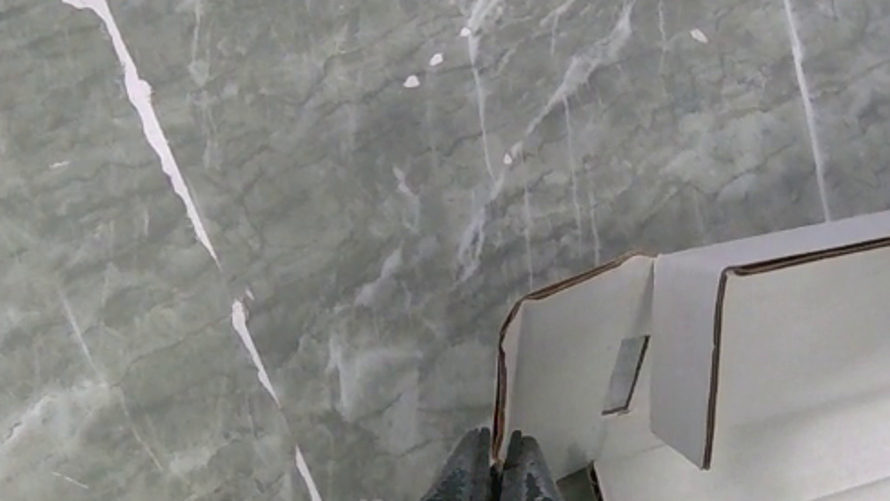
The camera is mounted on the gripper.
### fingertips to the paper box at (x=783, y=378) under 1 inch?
no

